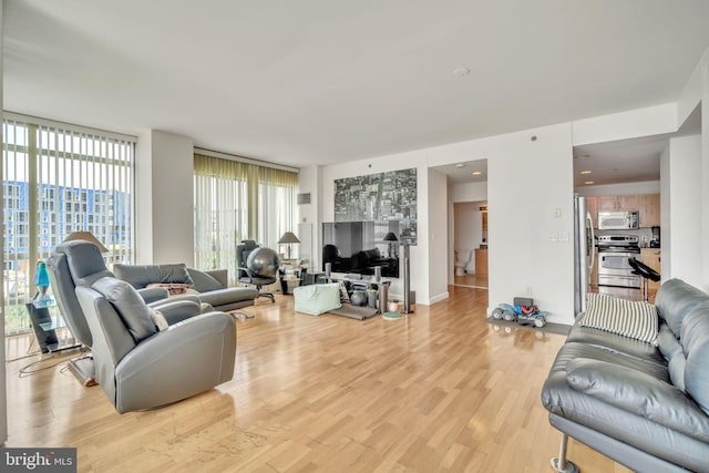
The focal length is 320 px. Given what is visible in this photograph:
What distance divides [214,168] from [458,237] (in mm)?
7044

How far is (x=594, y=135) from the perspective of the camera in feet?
14.0

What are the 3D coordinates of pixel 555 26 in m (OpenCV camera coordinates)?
(1.46, -1.52, 2.35)

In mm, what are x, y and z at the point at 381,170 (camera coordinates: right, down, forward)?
(539, -1321, 6441)

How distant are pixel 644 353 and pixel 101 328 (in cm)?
361

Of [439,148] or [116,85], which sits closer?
[116,85]

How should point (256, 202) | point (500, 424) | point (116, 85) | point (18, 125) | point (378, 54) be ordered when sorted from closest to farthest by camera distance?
point (500, 424), point (378, 54), point (116, 85), point (18, 125), point (256, 202)

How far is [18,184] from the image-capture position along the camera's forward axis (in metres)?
4.08

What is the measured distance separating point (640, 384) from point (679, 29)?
2.66m

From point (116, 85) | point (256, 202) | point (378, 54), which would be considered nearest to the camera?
point (378, 54)

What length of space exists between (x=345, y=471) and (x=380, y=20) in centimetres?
283

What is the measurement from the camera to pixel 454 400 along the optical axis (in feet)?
7.93

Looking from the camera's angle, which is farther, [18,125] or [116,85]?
[18,125]

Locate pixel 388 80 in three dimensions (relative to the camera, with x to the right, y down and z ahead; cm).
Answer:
(33, -154, 320)

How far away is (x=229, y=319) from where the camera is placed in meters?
2.54

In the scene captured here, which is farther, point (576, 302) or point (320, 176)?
point (320, 176)

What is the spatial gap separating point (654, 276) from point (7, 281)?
30.6 feet

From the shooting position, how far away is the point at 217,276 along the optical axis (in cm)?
524

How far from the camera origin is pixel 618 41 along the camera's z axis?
8.34ft

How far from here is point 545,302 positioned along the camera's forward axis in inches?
181

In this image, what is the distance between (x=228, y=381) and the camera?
8.82 feet

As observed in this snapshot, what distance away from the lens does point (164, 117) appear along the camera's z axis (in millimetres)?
4281

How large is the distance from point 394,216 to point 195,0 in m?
4.64
